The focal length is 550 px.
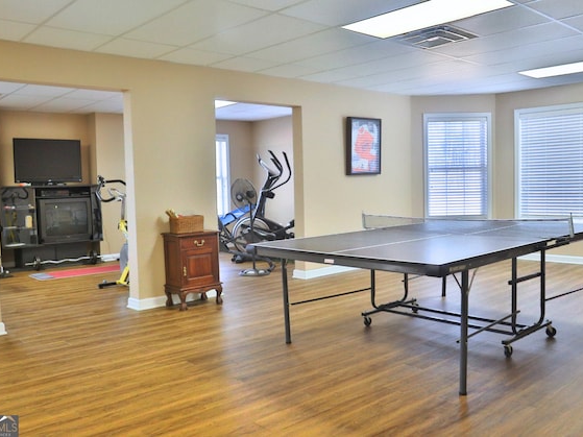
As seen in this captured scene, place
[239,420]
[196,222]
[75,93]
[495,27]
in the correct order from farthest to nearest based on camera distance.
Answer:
[75,93] > [196,222] > [495,27] > [239,420]

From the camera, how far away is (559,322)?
4460 millimetres

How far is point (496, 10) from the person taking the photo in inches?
156

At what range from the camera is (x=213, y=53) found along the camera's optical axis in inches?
200

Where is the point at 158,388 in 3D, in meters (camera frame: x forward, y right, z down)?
(3.23, -0.79, 1.01)

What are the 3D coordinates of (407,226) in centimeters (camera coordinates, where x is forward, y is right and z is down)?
(495, 104, 8)

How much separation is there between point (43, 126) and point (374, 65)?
5527 millimetres

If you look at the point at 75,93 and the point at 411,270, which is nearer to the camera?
the point at 411,270

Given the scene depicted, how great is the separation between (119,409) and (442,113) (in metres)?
6.61

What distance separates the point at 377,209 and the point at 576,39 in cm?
341

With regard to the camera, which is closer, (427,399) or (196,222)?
(427,399)

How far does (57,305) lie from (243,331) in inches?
92.2

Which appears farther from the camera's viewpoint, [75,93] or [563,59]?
[75,93]

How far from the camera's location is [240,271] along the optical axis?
753 cm

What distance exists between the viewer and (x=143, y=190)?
5.28 m

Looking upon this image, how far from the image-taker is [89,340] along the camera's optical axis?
429 centimetres

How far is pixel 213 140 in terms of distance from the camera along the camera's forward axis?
19.0ft

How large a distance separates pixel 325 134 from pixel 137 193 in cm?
270

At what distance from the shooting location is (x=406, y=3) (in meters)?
3.77

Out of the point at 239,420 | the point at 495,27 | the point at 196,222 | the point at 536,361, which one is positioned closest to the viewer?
the point at 239,420

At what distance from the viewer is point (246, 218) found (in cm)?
889

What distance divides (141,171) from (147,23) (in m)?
1.60

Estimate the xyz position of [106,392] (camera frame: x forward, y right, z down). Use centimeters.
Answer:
(318, -108, 102)
